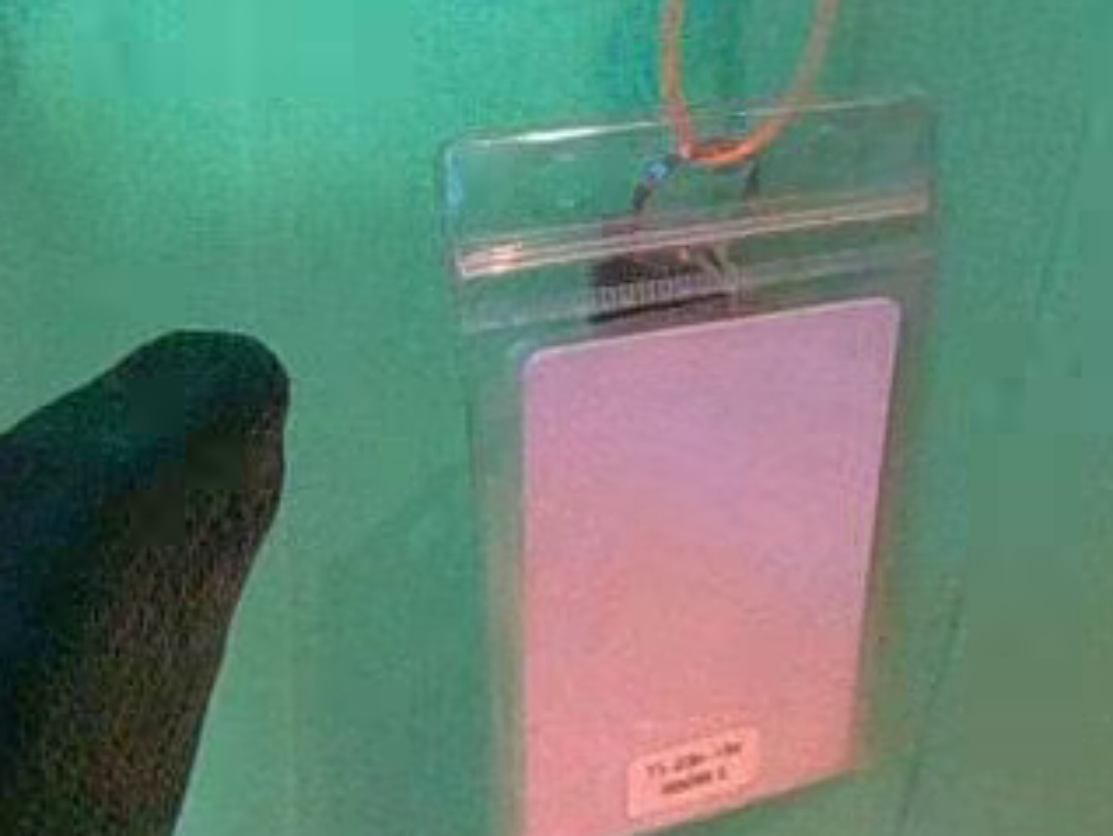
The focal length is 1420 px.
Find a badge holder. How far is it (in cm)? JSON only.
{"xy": [691, 337], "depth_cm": 16.4}
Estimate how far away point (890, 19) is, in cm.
16.7
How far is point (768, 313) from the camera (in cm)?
16.8
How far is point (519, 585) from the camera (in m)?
0.174
